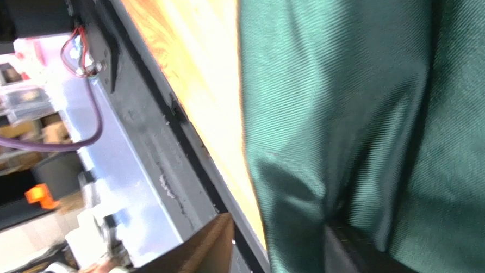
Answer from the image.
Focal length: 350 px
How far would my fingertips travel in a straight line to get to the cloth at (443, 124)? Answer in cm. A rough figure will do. 7cm
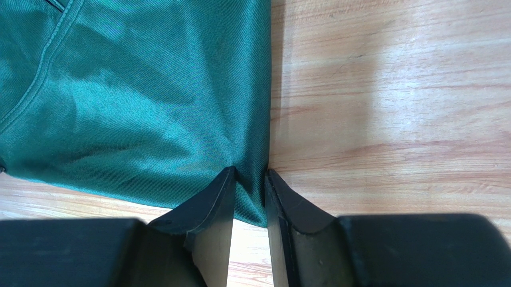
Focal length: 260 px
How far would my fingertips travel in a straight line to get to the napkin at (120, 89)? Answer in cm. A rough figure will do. 9cm
